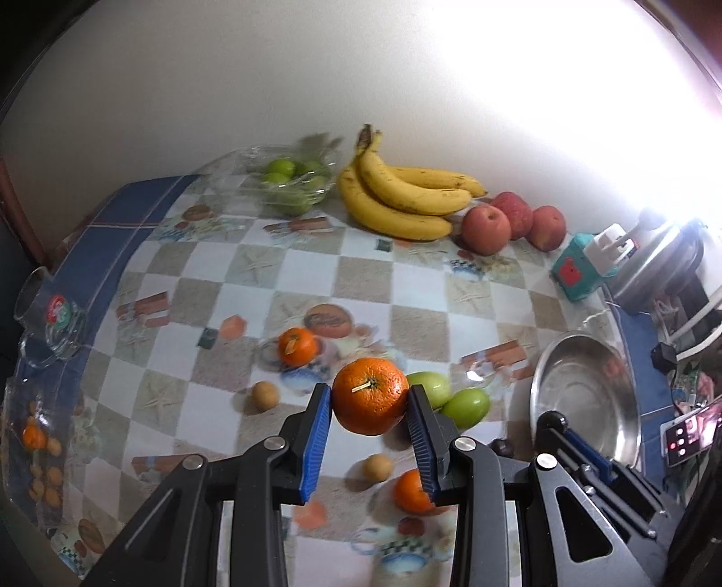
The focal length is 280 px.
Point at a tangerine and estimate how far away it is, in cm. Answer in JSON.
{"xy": [369, 390], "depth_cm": 11.4}
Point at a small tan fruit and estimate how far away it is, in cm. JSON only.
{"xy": [377, 467], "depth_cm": 20.5}
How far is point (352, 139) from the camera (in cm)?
39.0
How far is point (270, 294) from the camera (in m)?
0.303
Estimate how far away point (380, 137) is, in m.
0.333
